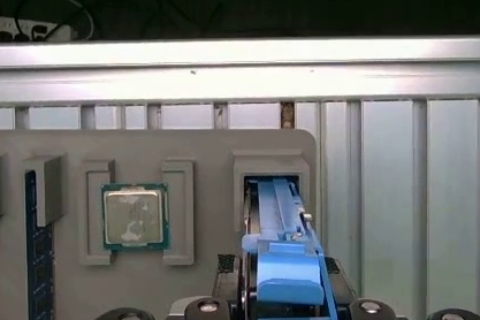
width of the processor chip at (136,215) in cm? 3.7 cm
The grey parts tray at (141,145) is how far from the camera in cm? 26.4 cm
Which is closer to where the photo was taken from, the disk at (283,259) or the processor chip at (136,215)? the disk
